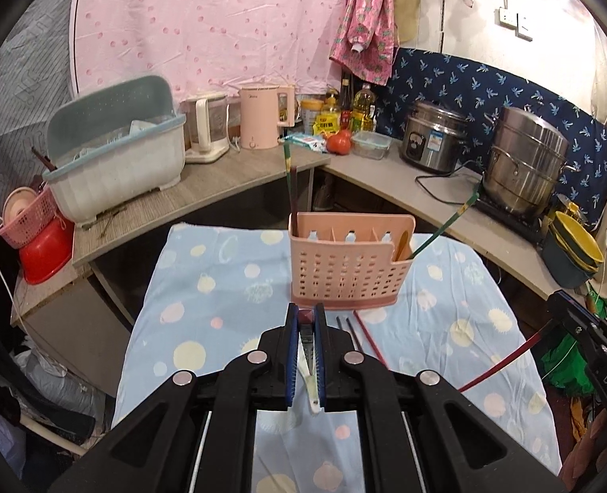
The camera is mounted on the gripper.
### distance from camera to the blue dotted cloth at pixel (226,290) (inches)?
That's 16.1 in.

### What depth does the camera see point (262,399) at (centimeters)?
Looks like 6.2 cm.

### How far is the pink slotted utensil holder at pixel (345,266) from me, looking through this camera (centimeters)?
The camera is 33.5 cm from the pink slotted utensil holder at pixel (345,266).

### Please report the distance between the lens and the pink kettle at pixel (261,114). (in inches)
Depth: 29.2 in.

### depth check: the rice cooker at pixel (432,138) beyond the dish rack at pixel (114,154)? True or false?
true

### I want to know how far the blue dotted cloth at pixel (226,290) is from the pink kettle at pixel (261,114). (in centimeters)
Roughly 62.2 cm in a straight line.

